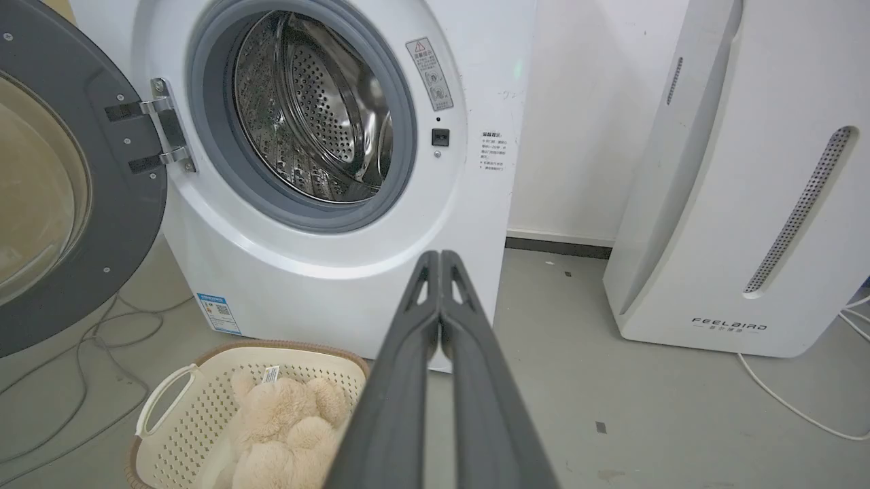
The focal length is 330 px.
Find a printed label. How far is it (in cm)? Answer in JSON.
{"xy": [493, 143], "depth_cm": 39.9}
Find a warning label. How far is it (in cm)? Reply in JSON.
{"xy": [421, 51], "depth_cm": 37.9}
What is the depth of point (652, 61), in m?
0.749
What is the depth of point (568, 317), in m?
0.820
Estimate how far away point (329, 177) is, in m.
0.867
